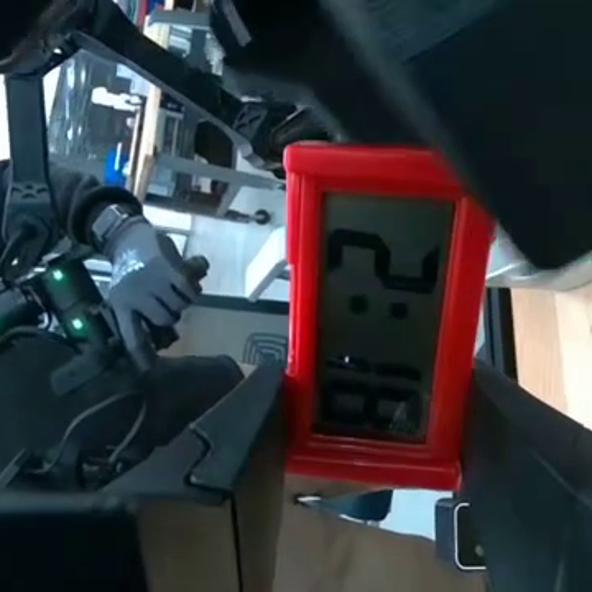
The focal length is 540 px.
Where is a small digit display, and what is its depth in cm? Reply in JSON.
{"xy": [387, 235], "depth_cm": 8.3}
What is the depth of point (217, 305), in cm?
146.2
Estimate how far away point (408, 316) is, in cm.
8.7
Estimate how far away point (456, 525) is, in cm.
36.8
